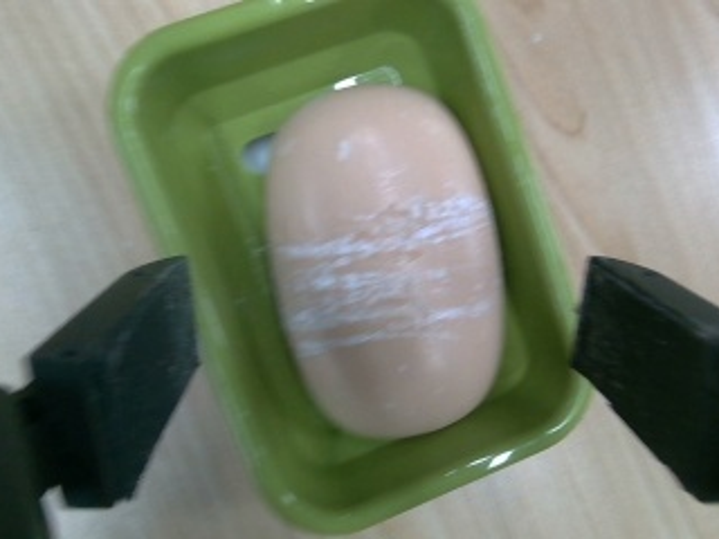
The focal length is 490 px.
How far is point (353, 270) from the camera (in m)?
0.119
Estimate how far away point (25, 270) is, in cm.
14.1
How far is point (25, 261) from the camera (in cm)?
14.1
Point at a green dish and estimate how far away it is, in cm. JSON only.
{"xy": [219, 75], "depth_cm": 12.9}
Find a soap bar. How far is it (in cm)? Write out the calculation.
Pixel: (385, 241)
Edge pixels: (354, 88), (416, 435)
Apparent span = sqrt((416 - 354)^2 + (435 - 88)^2) = 352 px
Real span ≈ 9.2 cm
Depth = focal length * real span / apparent span = 490 * 9.2 / 352 = 12.8 cm
